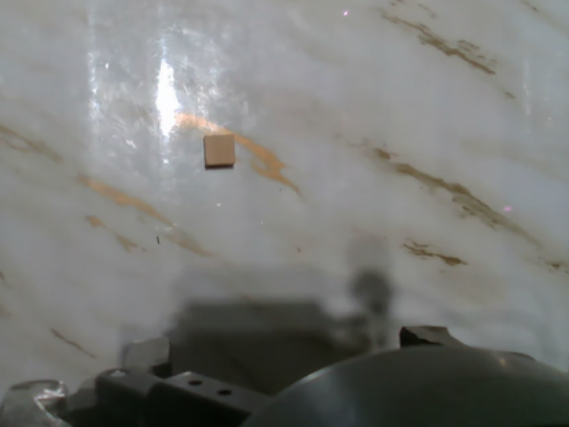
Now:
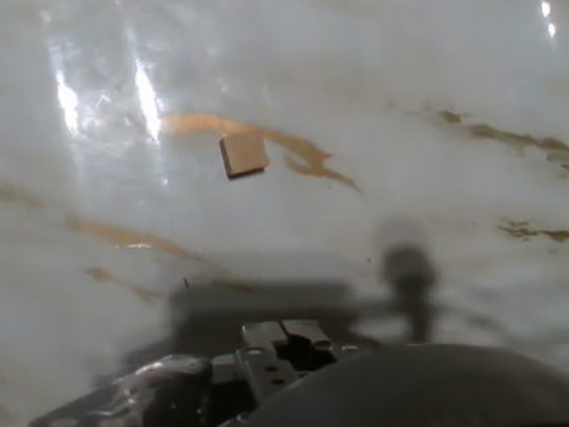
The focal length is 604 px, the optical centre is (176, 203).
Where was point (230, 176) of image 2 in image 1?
[206, 166]
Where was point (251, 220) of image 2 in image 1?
[216, 202]
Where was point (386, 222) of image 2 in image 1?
[318, 224]
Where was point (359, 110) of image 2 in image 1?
[315, 135]
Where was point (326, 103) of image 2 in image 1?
[290, 125]
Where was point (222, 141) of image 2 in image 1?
[205, 138]
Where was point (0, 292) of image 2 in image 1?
[18, 220]
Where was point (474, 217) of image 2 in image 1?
[386, 233]
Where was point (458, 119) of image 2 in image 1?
[388, 157]
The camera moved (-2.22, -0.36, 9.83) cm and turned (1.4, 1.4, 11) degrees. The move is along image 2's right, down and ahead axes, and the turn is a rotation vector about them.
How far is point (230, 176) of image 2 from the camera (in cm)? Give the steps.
In image 1: (206, 166)
Lens distortion: small
Without the rotation = (206, 166) rotated by (-1.4, -1.4, -11) degrees = (185, 177)
Parallax in x = 185 - 230 = -45 px
Pixels from centre = 185 - 176 = 9 px
Depth = (focal length * move right - pixels from centre * move ahead) / parallax = (604 * (-2.22) - 9 * 9.83) / (-45) = (-1340.88 - 88.47) / (-45) = -1429.35 / (-45) = 31.8 cm
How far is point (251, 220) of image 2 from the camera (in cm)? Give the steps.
In image 1: (216, 202)
Lens distortion: small
Without the rotation = (216, 202) rotated by (-1.4, -1.4, -11) degrees = (202, 210)
Parallax in x = 202 - 251 = -49 px
Pixels from centre = 202 - 176 = 26 px
Depth = (focal length * move right - pixels from centre * move ahead) / parallax = (604 * (-2.22) - 26 * 9.83) / (-49) = (-1340.88 - 255.58) / (-49) = -1596.46 / (-49) = 32.6 cm
